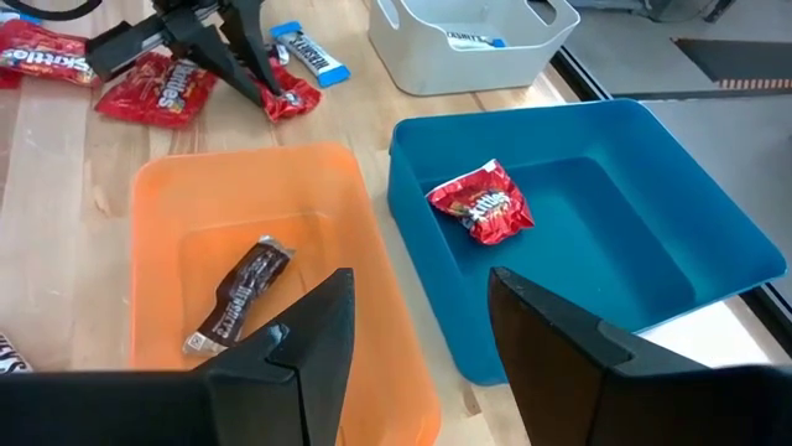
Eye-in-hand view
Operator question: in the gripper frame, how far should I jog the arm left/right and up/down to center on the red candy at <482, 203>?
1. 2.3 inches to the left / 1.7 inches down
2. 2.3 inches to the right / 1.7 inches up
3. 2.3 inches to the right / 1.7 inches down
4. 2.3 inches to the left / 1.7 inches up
3.
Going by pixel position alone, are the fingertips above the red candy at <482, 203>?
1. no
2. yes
1.
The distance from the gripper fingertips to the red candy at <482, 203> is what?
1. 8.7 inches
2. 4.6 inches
1.
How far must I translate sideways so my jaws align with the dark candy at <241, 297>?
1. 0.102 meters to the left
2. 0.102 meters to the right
1.
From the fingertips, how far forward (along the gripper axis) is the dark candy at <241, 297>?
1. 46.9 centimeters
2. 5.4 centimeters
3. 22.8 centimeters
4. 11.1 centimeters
4.
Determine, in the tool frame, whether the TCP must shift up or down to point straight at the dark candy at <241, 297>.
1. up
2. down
2.
